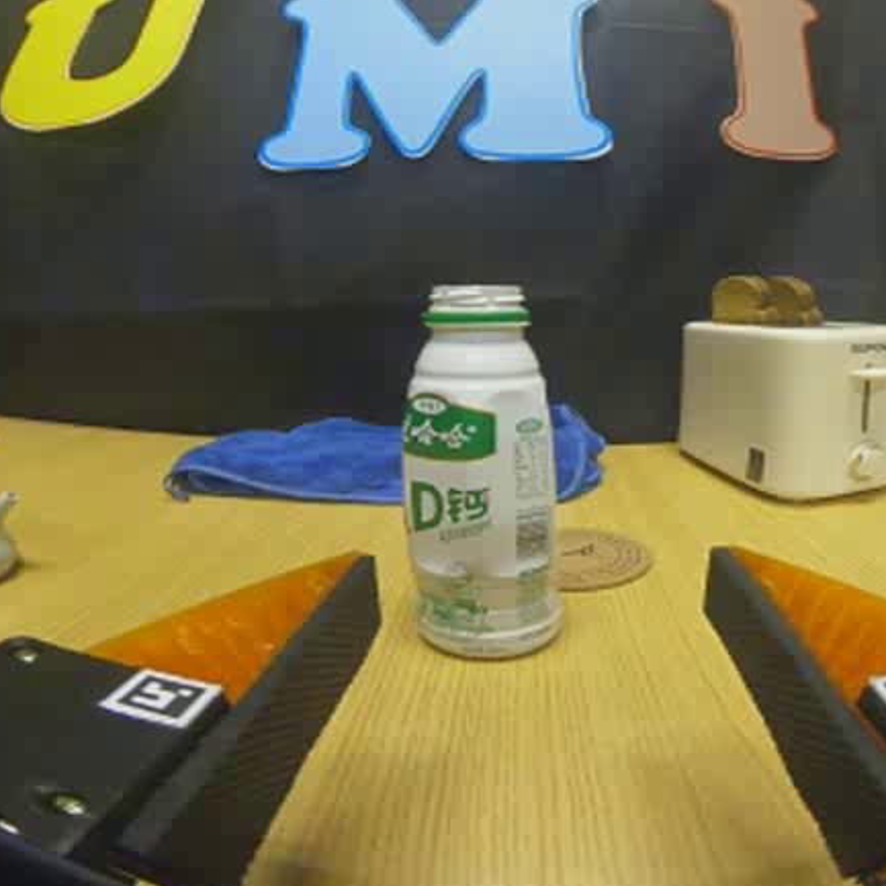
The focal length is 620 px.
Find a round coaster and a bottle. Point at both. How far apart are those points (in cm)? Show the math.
Round coaster: pixel (604, 559), depth ≈ 35.0 cm
Bottle: pixel (475, 430), depth ≈ 23.3 cm
Offset across the image ≈ 12.7 cm
Depth offset = 35.0 - 23.3 = 11.7 cm
Distance = √(offset across the image² + depth offset²) = √(12.7² + 11.7²) = 17.3 cm
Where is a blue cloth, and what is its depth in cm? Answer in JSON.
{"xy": [330, 461], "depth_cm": 50.0}
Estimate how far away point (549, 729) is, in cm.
18.9
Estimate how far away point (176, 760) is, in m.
0.054
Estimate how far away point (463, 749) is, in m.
0.176
